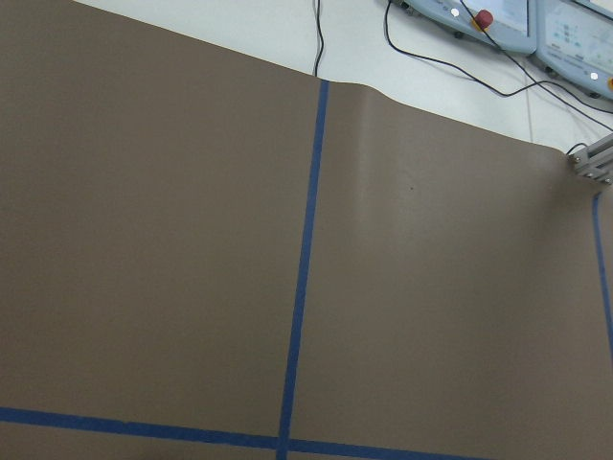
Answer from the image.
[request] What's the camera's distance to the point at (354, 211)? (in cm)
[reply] 48.8 cm
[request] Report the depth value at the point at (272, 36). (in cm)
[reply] 66.3 cm
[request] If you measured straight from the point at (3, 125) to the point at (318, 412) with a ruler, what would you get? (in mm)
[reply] 389 mm
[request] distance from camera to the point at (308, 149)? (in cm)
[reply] 49.5 cm
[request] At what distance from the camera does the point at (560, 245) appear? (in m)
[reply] 0.564 m
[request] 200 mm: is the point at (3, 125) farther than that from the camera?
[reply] yes
